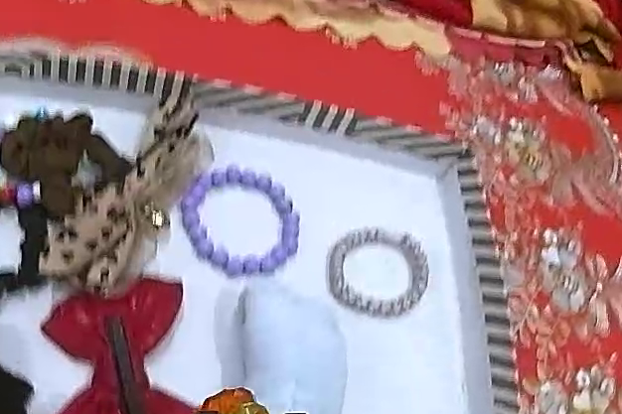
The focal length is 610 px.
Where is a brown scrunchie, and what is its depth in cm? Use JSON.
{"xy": [42, 151], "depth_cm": 30.2}
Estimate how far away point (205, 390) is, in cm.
29.0
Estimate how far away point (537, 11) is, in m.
0.498
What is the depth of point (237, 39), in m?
0.413
